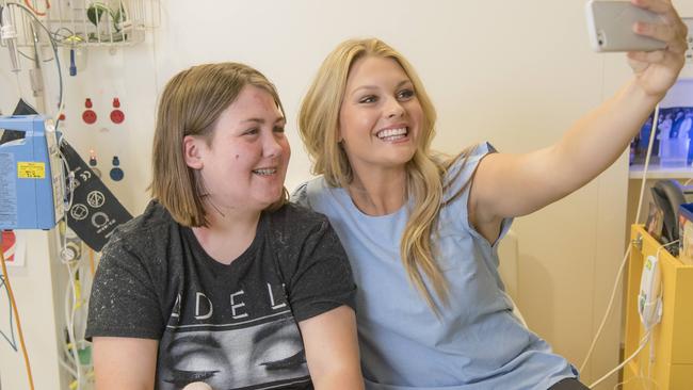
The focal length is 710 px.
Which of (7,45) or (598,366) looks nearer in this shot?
(7,45)

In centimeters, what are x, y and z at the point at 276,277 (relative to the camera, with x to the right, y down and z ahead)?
(-14, 17, 145)

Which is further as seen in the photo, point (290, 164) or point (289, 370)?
point (290, 164)

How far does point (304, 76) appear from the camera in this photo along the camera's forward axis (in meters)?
2.21

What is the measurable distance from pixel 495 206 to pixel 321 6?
3.22 ft

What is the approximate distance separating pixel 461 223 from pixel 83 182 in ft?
3.64

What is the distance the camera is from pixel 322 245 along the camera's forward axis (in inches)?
58.1

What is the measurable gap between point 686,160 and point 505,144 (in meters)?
0.67

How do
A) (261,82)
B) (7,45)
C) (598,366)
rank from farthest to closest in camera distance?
(598,366) > (7,45) > (261,82)

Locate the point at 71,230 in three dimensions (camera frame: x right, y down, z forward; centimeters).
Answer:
(-82, 11, 211)

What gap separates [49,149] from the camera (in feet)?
5.82

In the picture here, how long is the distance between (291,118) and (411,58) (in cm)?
42

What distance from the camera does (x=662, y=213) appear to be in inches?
78.1

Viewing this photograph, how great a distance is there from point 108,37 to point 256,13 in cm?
45

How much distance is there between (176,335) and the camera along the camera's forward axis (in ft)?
4.58

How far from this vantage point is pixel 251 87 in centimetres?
142

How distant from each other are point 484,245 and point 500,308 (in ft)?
0.49

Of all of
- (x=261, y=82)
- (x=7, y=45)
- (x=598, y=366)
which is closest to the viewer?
(x=261, y=82)

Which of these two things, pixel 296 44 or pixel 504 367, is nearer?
pixel 504 367

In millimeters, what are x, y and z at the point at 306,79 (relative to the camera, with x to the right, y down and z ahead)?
(-125, -363, 2215)

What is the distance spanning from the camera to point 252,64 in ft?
7.20

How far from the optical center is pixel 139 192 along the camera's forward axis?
88.9 inches

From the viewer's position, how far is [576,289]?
2.36 metres
